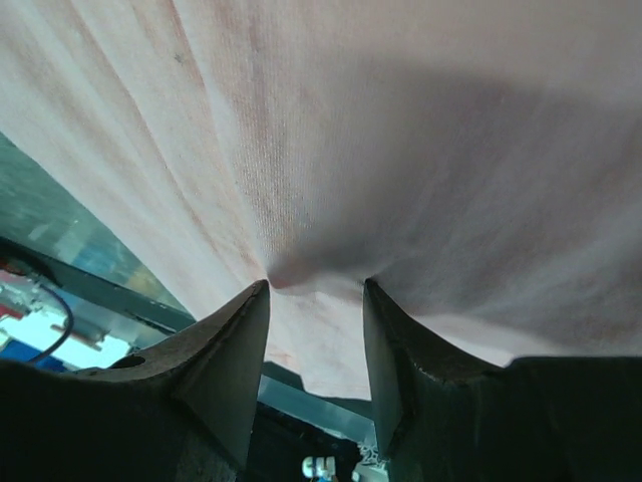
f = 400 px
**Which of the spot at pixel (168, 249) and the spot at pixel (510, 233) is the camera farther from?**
spot at pixel (168, 249)

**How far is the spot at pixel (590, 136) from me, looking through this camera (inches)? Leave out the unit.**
2.8

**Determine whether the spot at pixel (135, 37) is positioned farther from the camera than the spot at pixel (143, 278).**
nope

